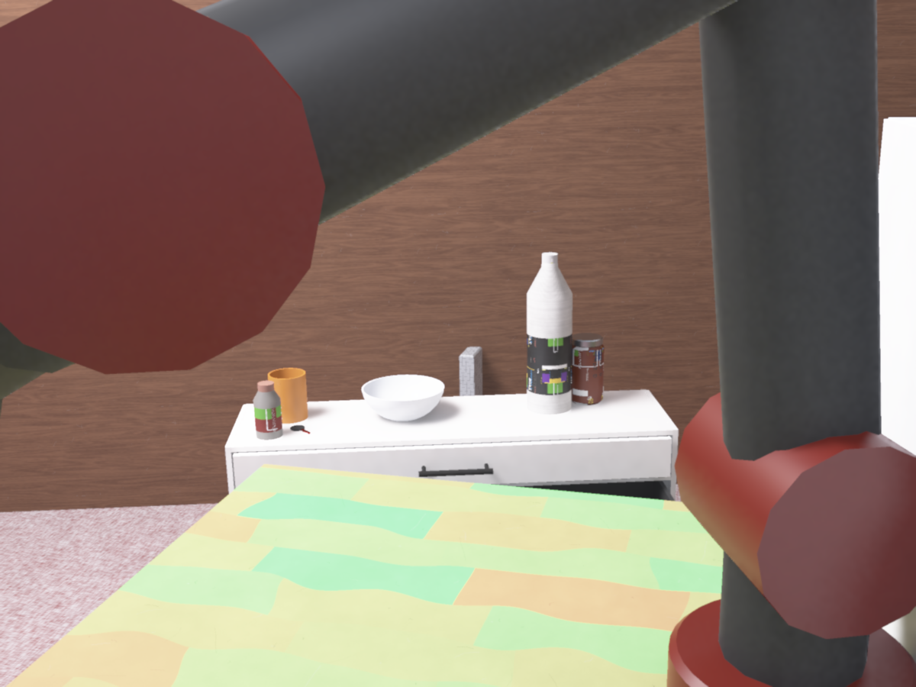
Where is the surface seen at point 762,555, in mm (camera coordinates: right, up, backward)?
(138, -96, -470)

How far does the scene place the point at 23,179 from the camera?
0.845 feet

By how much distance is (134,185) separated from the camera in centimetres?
26.2

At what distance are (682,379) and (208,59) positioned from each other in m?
2.577

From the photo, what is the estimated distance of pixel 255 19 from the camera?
0.986ft

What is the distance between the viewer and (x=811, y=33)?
42.5cm

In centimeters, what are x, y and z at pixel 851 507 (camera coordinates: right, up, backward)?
(17.9, -7.5, -47.1)

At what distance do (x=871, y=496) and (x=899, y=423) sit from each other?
13.6cm

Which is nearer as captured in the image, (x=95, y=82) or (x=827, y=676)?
(x=95, y=82)

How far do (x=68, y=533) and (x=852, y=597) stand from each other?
8.026 ft

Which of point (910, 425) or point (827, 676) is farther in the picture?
point (910, 425)

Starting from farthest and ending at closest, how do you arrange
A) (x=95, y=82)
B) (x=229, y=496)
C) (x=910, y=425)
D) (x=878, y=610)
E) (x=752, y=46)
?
1. (x=229, y=496)
2. (x=910, y=425)
3. (x=878, y=610)
4. (x=752, y=46)
5. (x=95, y=82)

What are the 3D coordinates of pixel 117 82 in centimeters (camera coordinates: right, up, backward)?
(-8.4, 6.5, -25.5)

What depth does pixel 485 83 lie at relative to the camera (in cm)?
33.4

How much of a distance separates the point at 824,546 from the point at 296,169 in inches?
12.81

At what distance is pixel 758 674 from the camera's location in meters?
0.524

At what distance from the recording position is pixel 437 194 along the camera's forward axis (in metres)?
2.572

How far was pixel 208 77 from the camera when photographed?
0.847ft

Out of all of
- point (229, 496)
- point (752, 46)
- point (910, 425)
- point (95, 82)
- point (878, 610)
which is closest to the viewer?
point (95, 82)

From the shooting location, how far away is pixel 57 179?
259 mm

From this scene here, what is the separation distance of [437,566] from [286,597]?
0.348 feet

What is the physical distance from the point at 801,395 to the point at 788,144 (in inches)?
4.50
